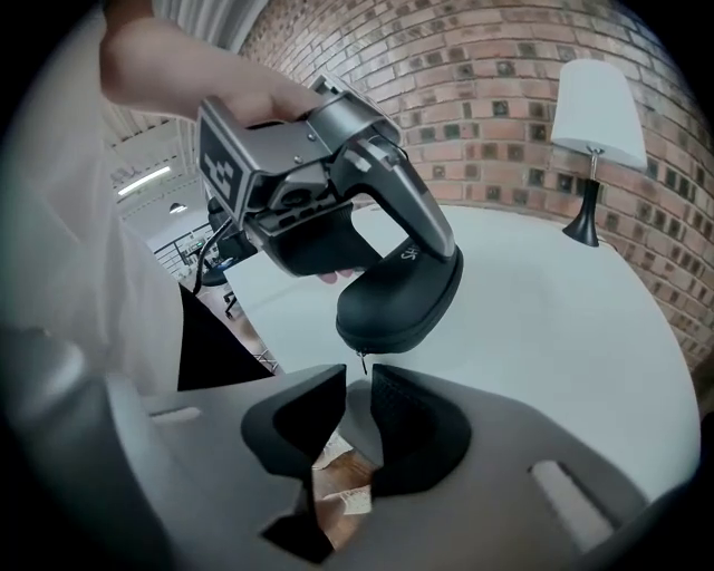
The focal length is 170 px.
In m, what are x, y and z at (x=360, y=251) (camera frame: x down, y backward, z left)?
(-0.033, -0.170, -0.002)

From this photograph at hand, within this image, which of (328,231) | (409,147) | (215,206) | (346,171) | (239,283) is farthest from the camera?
(215,206)

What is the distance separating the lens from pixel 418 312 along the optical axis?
113 mm

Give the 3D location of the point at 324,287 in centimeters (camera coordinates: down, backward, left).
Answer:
(0.5, -21.6, 4.5)

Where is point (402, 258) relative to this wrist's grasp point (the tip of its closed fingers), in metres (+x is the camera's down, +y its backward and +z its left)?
(-0.074, -0.027, -0.042)

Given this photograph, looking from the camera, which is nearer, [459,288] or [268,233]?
[268,233]

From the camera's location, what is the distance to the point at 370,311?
0.116 metres

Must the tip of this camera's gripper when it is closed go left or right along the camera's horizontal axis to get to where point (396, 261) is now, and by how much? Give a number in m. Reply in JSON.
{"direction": "right", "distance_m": 0.037}

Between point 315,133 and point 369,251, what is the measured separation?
117mm

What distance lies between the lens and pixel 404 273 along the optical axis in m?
0.124

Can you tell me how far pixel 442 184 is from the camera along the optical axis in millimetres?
461

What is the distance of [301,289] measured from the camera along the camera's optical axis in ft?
0.725

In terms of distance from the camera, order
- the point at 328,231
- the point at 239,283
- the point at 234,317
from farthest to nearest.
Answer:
the point at 234,317
the point at 239,283
the point at 328,231

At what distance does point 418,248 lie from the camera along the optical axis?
133 mm

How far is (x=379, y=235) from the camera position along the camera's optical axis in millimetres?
345

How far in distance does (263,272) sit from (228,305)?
7.055 ft

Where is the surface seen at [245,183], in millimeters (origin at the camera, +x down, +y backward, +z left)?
(-59, -80, 66)

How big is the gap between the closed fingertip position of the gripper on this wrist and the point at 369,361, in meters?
0.023

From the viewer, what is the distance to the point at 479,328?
125mm

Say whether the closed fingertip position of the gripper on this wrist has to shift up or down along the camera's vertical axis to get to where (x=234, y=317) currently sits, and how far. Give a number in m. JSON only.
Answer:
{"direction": "down", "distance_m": 0.317}

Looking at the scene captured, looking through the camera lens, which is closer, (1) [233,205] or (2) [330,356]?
(1) [233,205]

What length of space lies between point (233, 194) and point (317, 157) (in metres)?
0.063

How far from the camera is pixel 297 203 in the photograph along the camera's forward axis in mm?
114

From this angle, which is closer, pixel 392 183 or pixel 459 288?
pixel 392 183

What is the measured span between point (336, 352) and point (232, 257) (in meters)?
1.998

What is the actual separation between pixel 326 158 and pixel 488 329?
0.187m

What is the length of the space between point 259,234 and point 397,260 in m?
0.114
